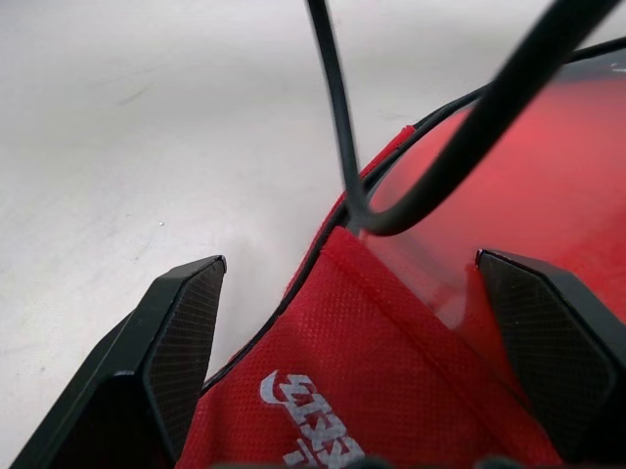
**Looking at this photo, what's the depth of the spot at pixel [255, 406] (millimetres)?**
~92 millimetres

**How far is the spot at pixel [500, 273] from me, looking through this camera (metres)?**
~0.088 metres

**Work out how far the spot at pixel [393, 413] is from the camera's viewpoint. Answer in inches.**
~3.5 inches

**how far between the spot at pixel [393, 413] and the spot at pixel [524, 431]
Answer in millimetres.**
~28 millimetres

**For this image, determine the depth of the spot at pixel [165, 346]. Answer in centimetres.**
~6.5 centimetres

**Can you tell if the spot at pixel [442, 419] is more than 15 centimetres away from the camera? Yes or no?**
No

